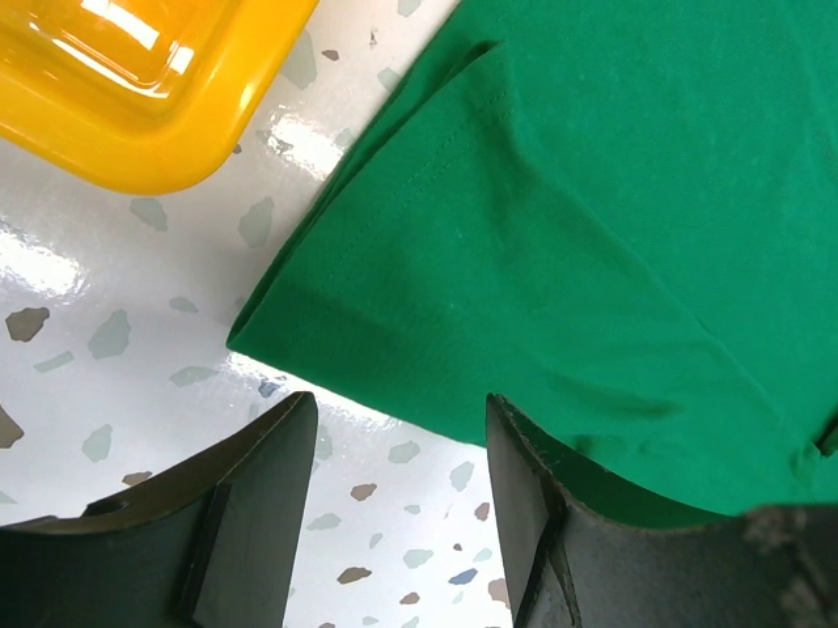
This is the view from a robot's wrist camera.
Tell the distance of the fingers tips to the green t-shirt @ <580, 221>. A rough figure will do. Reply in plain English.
Around 4 inches, I'd say.

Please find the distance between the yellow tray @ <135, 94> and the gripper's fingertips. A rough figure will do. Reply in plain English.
roughly 4 inches

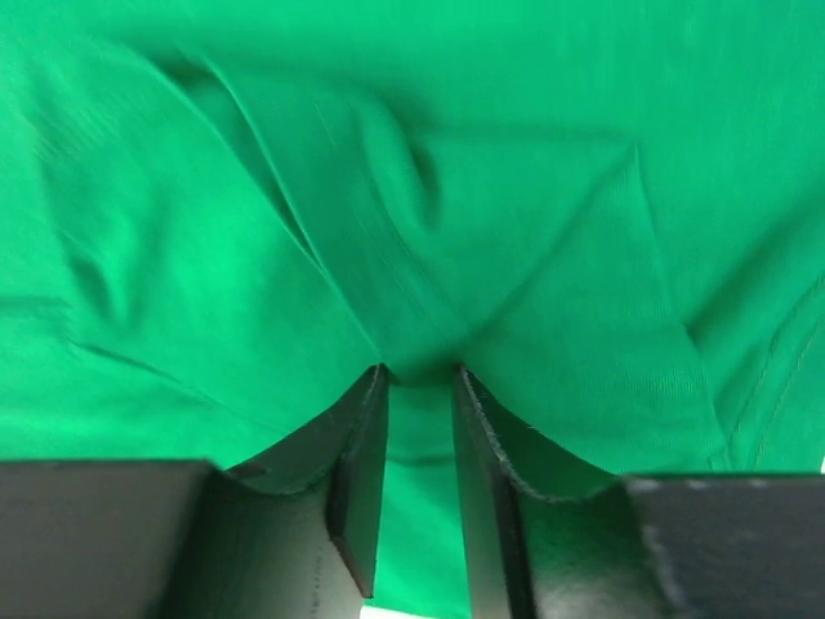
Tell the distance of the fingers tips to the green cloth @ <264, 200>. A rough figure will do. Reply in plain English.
Around 3 inches, I'd say.

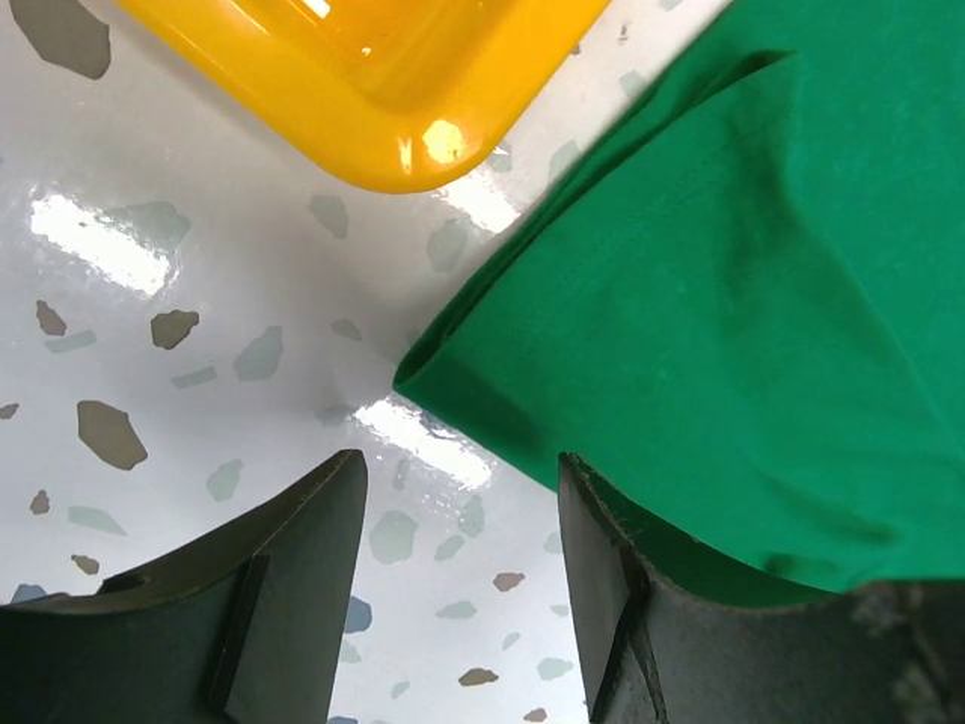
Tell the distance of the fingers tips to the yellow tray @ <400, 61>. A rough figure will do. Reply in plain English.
Around 4 inches, I'd say.

